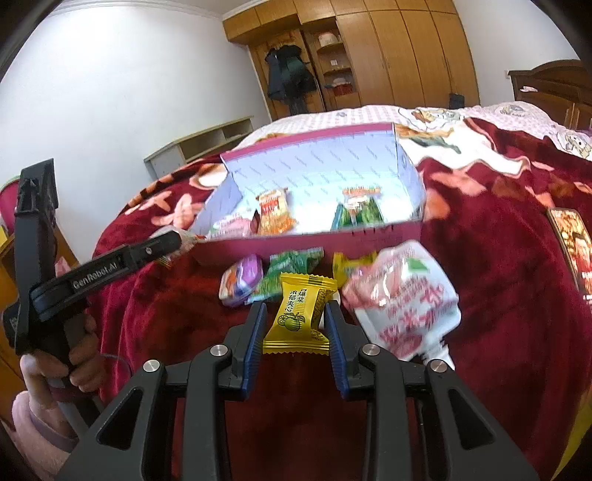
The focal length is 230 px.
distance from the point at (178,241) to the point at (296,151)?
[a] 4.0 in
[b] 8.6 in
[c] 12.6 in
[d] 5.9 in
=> b
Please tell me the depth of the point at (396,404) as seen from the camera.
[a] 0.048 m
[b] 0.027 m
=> a
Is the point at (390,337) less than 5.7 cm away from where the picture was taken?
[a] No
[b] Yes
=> a
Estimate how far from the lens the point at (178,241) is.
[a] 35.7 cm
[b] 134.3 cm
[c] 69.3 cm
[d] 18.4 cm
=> d
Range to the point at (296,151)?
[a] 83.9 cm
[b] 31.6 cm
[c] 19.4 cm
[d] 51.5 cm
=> b
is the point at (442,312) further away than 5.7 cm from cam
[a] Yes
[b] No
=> a
